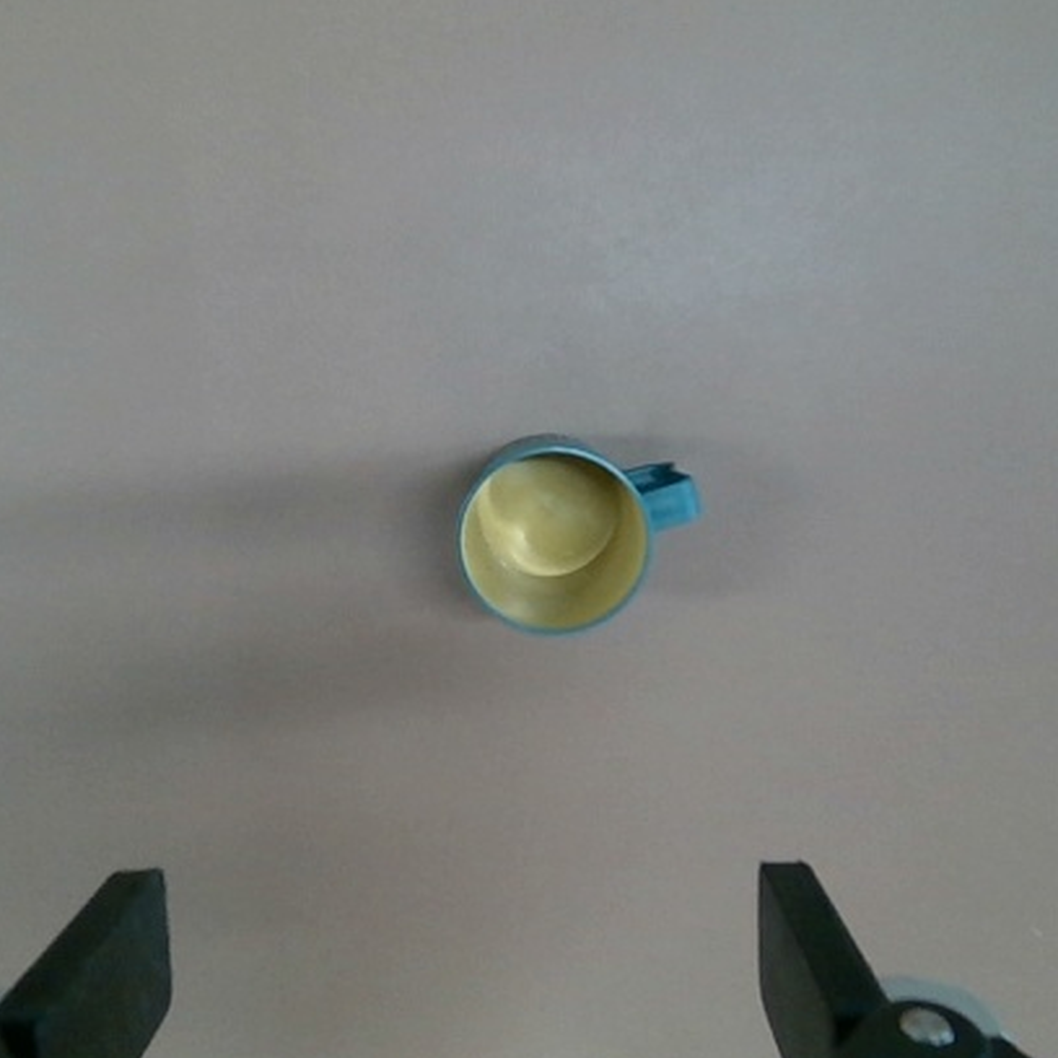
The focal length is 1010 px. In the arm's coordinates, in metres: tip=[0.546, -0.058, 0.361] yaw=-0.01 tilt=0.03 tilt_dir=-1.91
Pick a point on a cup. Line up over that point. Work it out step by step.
Cup: at (561, 525)
Where the gripper would land: (509, 533)
Offset right in the picture ≈ 0.027 m
Offset up in the picture ≈ 0.004 m
Picture right, in the arm's axes = (cos(yaw), sin(yaw)) = (cos(-0.01), sin(-0.01)) = (1.000, -0.010)
Picture up, in the arm's axes = (-sin(yaw), cos(yaw)) = (0.010, 1.000)
Move = offset right × picture right + offset up × picture up = 0.027 × (1.000, -0.010) + 0.004 × (0.010, 1.000) = (0.027, 0.004) m
New position = tip + move = (0.546, -0.058) + (0.027, 0.004) = (0.573, -0.054) m
Distance to move = √(0.027² + 0.004²) = 0.027 m
Lined up before moving (within 0.02 m)? 0.027 ≥ 0.02, so no
